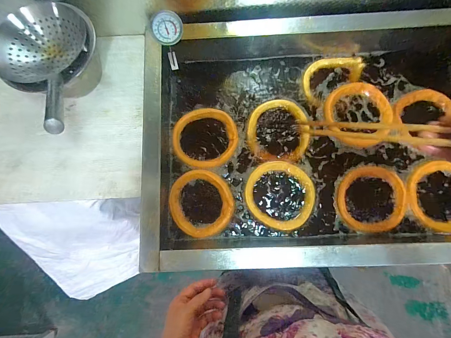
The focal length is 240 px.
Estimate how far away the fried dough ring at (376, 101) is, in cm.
60.1
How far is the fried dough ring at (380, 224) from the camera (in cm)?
56.3
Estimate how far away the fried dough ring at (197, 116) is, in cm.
60.5
